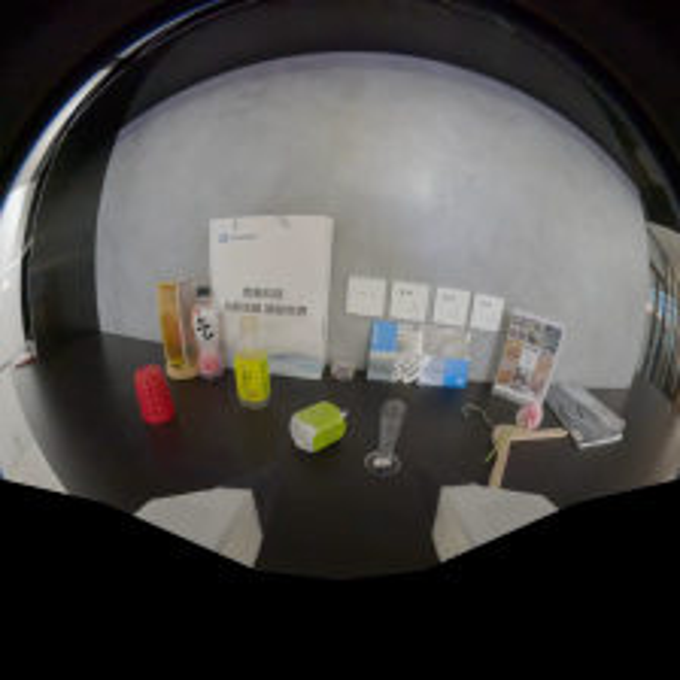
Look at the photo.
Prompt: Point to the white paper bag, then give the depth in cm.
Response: <271, 280>, 51.9 cm

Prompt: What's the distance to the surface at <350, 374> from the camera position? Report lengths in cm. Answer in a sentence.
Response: It's 60.6 cm away.

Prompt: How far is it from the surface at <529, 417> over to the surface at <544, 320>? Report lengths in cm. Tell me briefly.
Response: About 22.8 cm apart.

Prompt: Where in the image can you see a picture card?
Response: <529, 353>

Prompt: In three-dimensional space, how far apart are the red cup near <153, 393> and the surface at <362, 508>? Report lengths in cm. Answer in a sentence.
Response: I get 37.7 cm.

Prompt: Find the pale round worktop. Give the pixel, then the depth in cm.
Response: This photo doesn't show any pale round worktop.

